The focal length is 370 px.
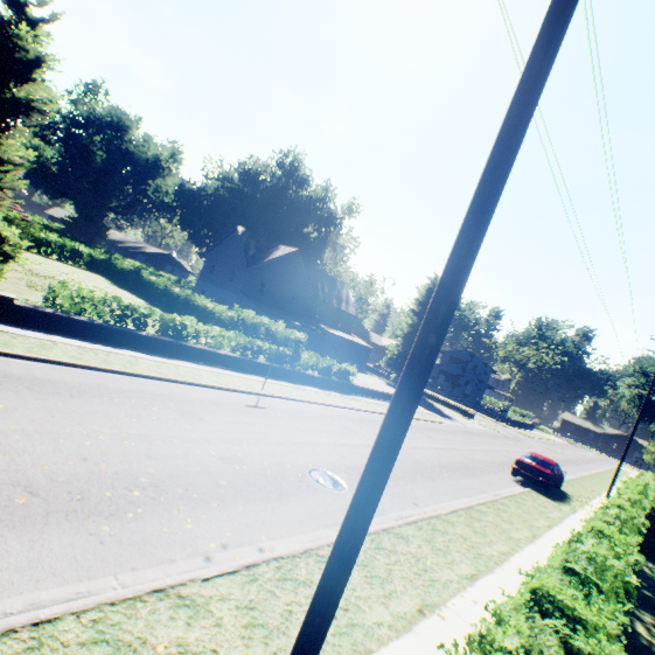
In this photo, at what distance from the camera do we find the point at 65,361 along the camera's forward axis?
1125cm

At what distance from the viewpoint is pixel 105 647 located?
3.80m

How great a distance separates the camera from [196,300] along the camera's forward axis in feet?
104

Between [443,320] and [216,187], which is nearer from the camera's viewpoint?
[443,320]

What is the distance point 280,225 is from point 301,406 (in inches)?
1847

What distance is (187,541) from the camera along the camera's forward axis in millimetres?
5921

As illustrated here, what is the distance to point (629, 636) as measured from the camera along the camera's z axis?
8.29m

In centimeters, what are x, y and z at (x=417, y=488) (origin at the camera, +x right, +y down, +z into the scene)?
(304, 545, 1259)

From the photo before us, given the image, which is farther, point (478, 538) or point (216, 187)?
point (216, 187)

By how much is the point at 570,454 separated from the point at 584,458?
5.76m

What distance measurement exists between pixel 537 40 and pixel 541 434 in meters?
75.2

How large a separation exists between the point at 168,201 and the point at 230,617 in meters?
64.2

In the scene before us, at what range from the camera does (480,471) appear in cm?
1892

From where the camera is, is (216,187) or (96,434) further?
(216,187)

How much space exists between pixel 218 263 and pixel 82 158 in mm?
43370

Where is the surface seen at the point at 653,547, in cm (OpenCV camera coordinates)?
(1493, 1006, 1696)

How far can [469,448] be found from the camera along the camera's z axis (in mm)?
24080

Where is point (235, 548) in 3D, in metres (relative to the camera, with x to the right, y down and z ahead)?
(-1.53, 3.66, 6.19)

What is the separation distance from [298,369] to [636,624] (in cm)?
1742

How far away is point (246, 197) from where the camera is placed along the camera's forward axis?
55.8 metres

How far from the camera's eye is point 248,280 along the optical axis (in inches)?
1650

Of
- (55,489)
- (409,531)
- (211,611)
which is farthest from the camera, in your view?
(409,531)

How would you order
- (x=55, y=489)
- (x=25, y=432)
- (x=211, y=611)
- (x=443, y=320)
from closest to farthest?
1. (x=443, y=320)
2. (x=211, y=611)
3. (x=55, y=489)
4. (x=25, y=432)
